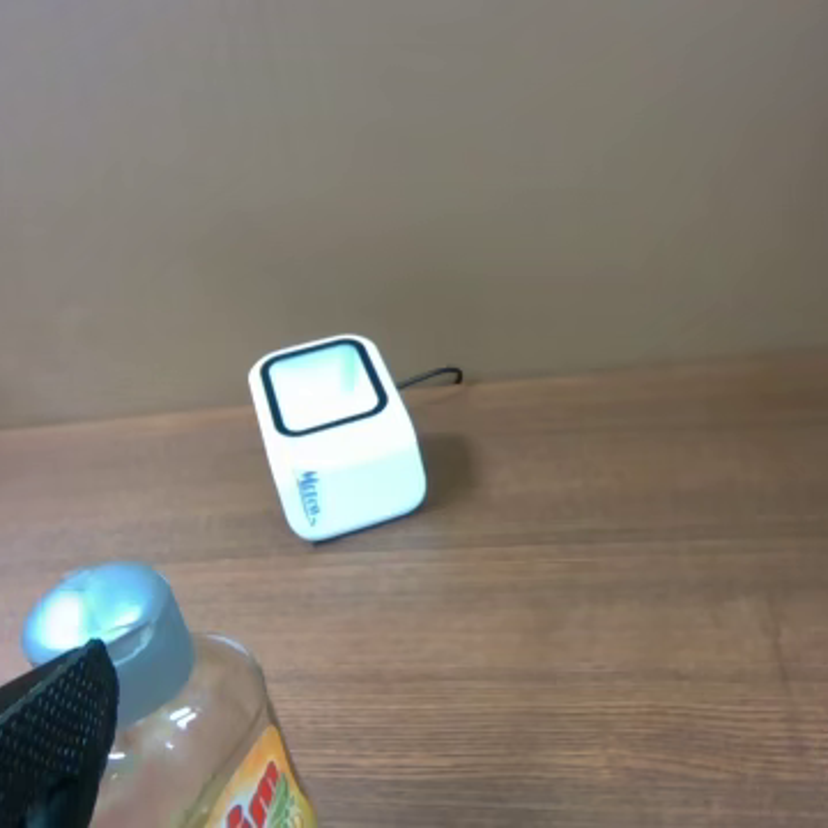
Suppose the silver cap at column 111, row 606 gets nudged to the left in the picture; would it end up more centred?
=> No.
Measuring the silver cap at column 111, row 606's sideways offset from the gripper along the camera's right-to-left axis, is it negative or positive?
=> Positive.
